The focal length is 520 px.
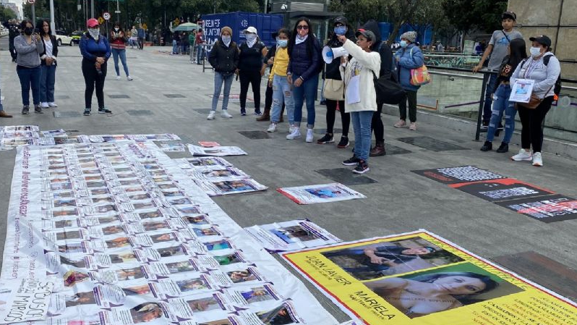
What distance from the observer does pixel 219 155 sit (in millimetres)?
6692

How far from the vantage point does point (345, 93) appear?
6252mm

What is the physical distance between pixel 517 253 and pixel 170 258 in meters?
2.59

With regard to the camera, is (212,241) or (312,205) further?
(312,205)

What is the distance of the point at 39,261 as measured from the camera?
343cm

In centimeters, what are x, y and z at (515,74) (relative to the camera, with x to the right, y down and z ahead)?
(305, -118, 709)

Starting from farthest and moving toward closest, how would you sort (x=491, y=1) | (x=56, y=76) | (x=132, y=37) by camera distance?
(x=132, y=37), (x=491, y=1), (x=56, y=76)

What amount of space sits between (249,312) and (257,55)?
732 centimetres

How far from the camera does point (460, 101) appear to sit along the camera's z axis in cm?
950

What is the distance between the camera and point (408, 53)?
28.4 ft

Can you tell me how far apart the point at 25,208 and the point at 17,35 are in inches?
244

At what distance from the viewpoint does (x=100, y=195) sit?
192 inches

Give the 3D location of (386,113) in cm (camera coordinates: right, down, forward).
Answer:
(209, -105, 1121)

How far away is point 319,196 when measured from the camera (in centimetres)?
523

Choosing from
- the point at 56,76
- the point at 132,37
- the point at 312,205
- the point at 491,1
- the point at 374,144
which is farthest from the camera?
the point at 132,37

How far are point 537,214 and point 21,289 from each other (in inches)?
173

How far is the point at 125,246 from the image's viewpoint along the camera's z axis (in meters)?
3.75

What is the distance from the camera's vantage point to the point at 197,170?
5.96m

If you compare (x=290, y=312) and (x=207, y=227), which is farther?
(x=207, y=227)

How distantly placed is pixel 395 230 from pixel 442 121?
19.4ft

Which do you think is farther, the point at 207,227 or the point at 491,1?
the point at 491,1

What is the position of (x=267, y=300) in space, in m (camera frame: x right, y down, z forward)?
(-0.12, 0.81, 3.08)

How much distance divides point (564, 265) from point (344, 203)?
6.31 ft
